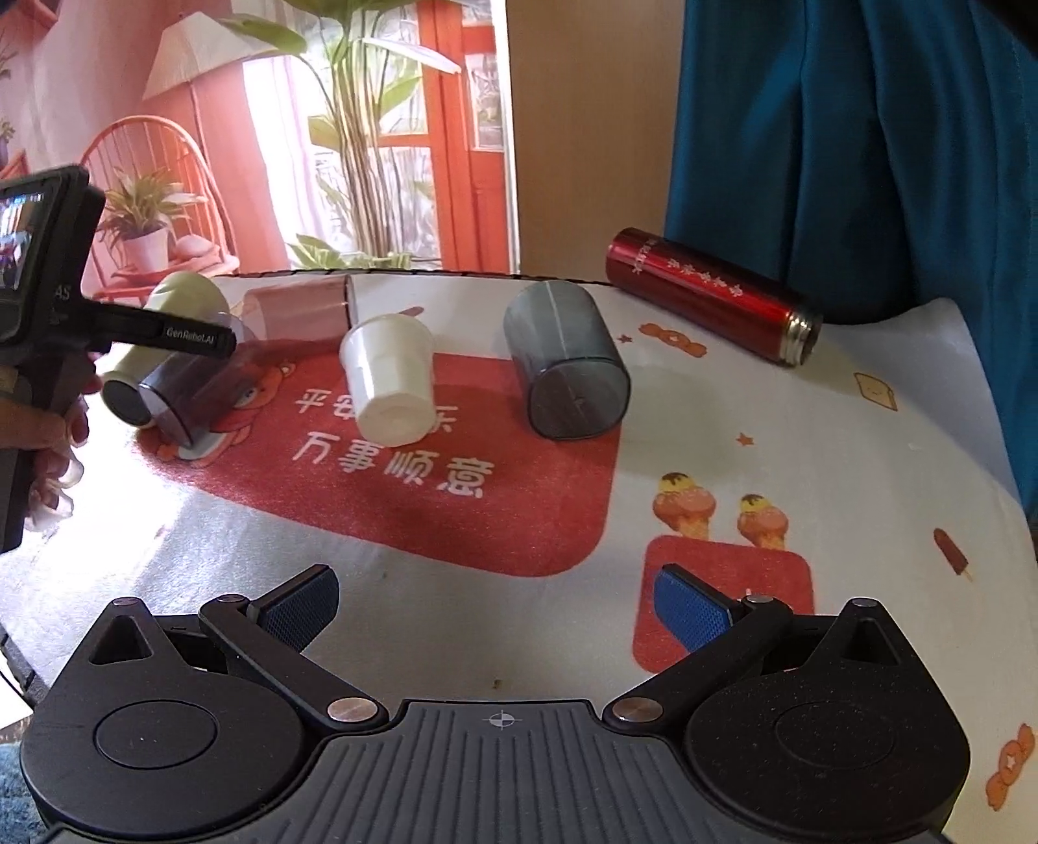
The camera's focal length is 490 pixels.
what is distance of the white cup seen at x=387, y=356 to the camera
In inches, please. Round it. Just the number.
11

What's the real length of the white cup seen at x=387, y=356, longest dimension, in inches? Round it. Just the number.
3

